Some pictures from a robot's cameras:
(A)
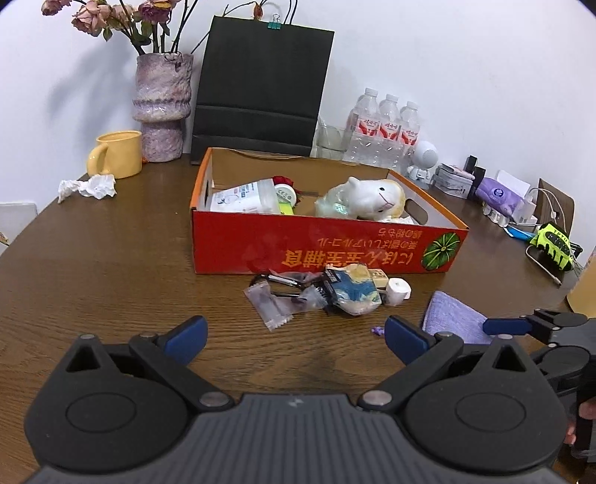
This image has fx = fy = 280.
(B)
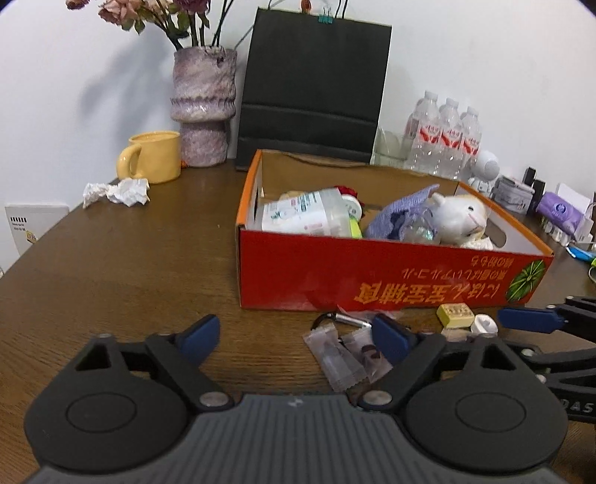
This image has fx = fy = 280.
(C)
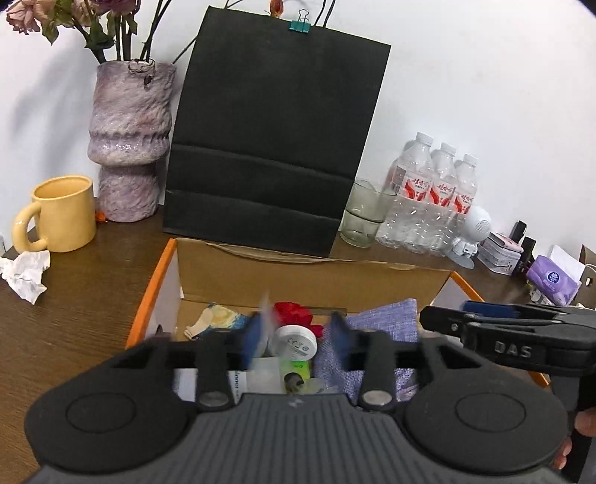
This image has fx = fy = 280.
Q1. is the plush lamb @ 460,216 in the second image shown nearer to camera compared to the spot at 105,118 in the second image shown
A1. Yep.

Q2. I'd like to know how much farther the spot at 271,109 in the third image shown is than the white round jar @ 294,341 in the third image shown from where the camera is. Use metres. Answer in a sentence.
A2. Behind the white round jar @ 294,341 in the third image shown, at a greater camera distance, sits the spot at 271,109 in the third image shown, by 0.107 metres.

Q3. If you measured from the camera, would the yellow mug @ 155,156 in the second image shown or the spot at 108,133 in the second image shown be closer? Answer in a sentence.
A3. Of the yellow mug @ 155,156 in the second image shown and the spot at 108,133 in the second image shown, the lower depth value goes to the yellow mug @ 155,156 in the second image shown.

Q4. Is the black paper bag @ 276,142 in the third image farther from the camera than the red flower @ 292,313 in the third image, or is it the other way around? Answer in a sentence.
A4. Between the red flower @ 292,313 in the third image and the black paper bag @ 276,142 in the third image, the one that lies farther from the camera is the black paper bag.

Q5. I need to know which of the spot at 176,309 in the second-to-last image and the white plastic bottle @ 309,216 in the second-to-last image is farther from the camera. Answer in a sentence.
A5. Looking at the spot at 176,309 in the second-to-last image and the white plastic bottle @ 309,216 in the second-to-last image, the one further back is the white plastic bottle @ 309,216 in the second-to-last image.

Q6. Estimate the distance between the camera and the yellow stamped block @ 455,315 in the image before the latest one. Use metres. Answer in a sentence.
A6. From the lens, the yellow stamped block @ 455,315 in the image before the latest one is about 0.208 metres away.

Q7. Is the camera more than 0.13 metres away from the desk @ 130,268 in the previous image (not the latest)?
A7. Yep.

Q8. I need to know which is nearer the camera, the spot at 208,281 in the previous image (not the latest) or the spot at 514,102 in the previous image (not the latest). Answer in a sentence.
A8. Looking at the spot at 208,281 in the previous image (not the latest) and the spot at 514,102 in the previous image (not the latest), what sits nearer the lens is the spot at 208,281 in the previous image (not the latest).

